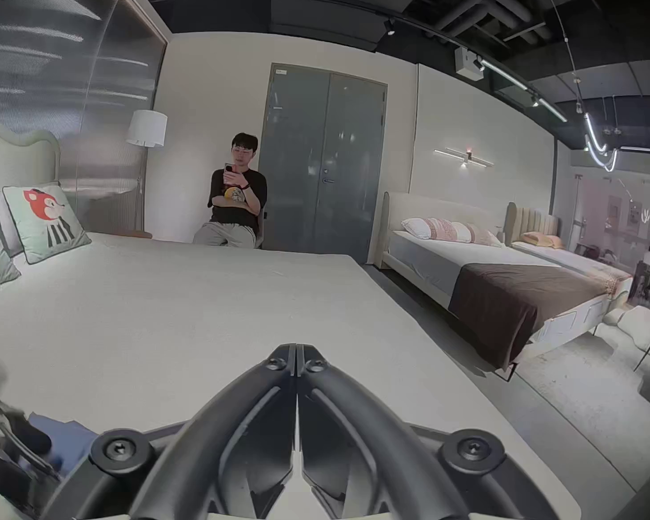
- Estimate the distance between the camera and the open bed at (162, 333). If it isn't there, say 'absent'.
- 1.6 ft
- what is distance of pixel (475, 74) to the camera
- 8.5 ft
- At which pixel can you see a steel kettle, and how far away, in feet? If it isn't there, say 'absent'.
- absent
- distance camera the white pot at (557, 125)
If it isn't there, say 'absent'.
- absent
